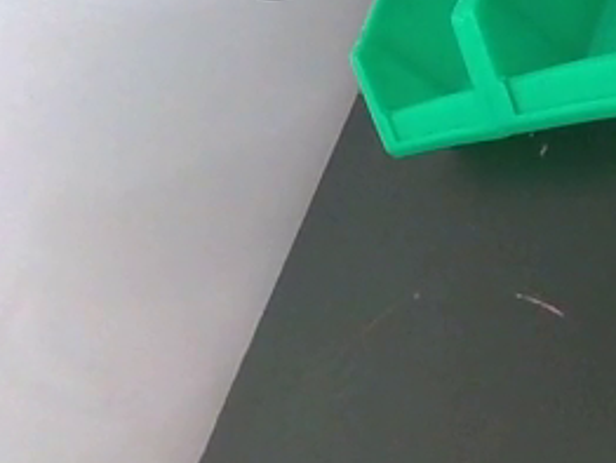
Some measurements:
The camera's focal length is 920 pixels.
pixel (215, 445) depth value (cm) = 70.7
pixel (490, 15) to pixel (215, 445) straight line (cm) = 39.0
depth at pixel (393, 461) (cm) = 49.9
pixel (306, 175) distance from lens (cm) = 82.2
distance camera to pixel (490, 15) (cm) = 48.3
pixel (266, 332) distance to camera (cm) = 71.5
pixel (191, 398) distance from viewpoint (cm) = 77.8
